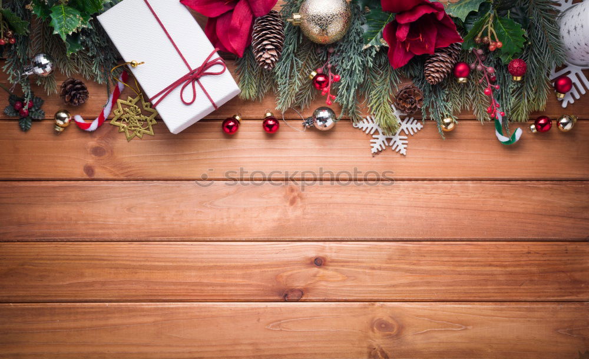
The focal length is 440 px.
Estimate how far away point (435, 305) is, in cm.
55.8
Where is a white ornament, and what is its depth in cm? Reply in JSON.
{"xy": [390, 139], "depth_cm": 56.0}
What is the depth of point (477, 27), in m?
0.502
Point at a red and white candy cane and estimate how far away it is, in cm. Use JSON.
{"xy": [106, 107], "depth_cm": 54.3}
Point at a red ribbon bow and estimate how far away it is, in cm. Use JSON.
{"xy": [192, 80], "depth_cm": 51.0}
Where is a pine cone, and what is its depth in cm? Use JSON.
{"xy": [268, 39], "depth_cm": 50.4}
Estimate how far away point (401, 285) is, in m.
0.558
